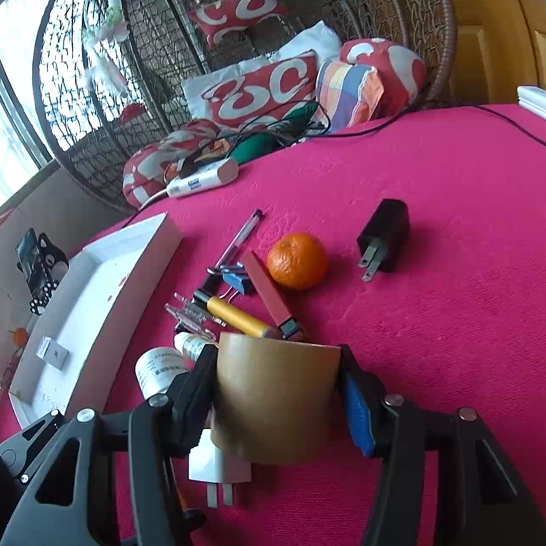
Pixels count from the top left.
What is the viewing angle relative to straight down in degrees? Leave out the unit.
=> 49
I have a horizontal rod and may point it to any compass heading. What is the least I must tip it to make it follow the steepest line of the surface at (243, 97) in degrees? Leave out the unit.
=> 52
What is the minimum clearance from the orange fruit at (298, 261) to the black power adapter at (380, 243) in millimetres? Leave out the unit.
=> 22
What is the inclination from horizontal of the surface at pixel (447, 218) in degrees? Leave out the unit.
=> 0
